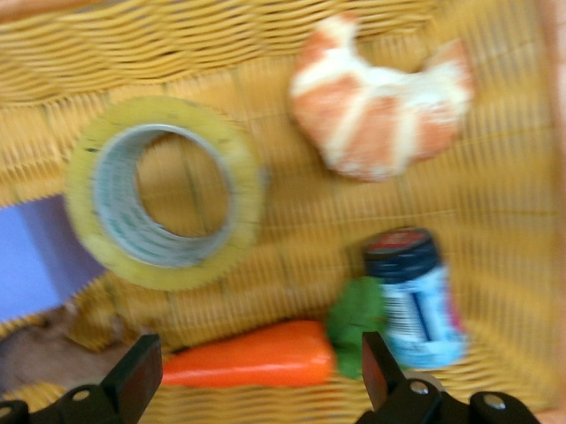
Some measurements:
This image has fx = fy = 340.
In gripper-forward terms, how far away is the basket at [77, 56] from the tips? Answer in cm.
4.4
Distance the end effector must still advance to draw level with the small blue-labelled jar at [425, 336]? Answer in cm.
3.8
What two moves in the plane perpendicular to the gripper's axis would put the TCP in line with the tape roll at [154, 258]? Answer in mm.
left 69, then up 26
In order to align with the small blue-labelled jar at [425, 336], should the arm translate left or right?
right
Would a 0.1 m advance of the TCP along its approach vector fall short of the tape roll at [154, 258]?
No.
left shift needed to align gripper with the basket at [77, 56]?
Yes.
